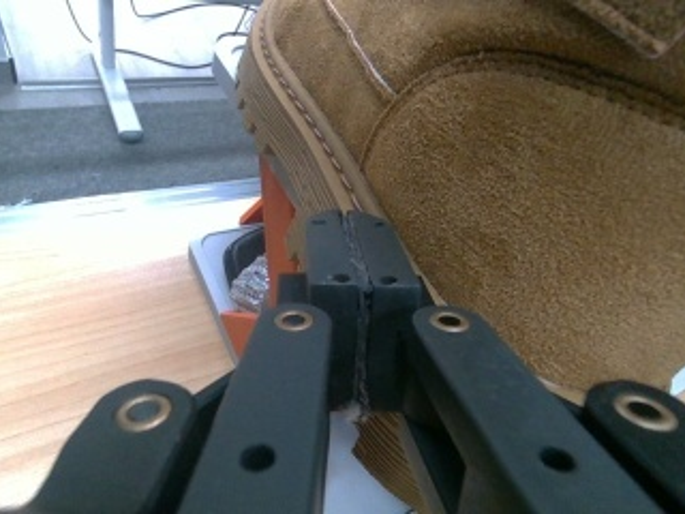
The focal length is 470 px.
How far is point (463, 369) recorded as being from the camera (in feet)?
0.219

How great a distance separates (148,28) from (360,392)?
6.670ft

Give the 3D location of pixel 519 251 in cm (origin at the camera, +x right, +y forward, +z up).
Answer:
(4.7, 12.7, 0.1)

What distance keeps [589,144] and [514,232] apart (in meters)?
0.027

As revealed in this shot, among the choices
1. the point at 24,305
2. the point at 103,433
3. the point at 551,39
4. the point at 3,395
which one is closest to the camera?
the point at 103,433

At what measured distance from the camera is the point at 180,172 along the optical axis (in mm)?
1310

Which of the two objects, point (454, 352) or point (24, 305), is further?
point (24, 305)

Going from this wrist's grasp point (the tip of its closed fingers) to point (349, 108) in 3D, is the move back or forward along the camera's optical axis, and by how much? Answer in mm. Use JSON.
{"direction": "forward", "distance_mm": 43}

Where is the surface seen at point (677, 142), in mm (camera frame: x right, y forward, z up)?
(73, 106, 25)

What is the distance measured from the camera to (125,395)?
60mm

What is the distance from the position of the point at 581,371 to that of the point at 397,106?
0.087 meters

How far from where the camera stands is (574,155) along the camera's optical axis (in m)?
0.115

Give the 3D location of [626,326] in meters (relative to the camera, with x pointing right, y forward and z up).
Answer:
(0.073, 0.125, -0.018)

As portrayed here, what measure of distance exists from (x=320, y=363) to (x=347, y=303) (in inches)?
0.87

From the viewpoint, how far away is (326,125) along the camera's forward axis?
0.155 m

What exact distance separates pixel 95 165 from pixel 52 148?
123mm

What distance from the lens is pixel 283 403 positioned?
0.058m

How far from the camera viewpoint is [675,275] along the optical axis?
11.9 centimetres

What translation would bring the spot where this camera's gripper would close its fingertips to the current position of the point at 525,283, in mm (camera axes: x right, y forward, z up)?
(46, 7, -11)

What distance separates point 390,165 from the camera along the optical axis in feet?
0.446

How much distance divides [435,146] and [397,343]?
0.066 meters

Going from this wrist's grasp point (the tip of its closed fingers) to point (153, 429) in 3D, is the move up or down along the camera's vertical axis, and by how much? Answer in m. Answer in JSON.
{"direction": "down", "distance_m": 0.026}

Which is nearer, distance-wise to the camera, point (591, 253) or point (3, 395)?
point (591, 253)

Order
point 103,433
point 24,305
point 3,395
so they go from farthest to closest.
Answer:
point 24,305 > point 3,395 > point 103,433

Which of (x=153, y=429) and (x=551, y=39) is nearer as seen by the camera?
(x=153, y=429)

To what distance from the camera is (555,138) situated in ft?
0.378

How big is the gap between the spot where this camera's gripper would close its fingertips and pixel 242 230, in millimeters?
282
